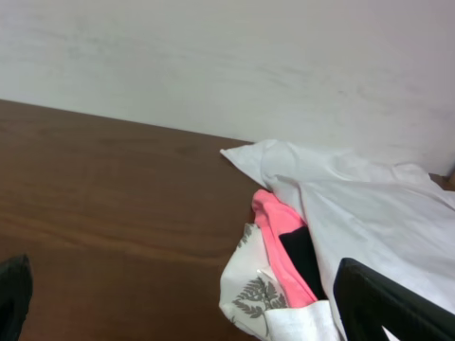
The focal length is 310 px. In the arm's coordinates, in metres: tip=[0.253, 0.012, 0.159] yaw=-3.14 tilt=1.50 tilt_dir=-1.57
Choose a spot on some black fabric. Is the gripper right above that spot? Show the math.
Black fabric: pixel (296, 241)
Where the gripper would land: below the image
Offset right in the image: about 0.137 m
Offset up in the image: about 0.188 m
Image right, in the arm's axes = (cos(yaw), sin(yaw)) = (cos(-3.14), sin(-3.14)) = (-1.000, -0.002)
Image up, in the arm's axes = (-sin(yaw), cos(yaw)) = (0.002, -1.000)
Move = offset right * image right + offset up * image up = 0.137 * (-1.000, -0.002) + 0.188 * (0.002, -1.000) = (-0.137, -0.188) m
Target = tip + move = (0.253, 0.012) + (-0.137, -0.188) = (0.116, -0.176) m
Length of the move = sqrt((-0.137)^2 + (-0.188)^2) = 0.233 m
Lined up (within 0.02 m)? 0.233 >= 0.02, so no
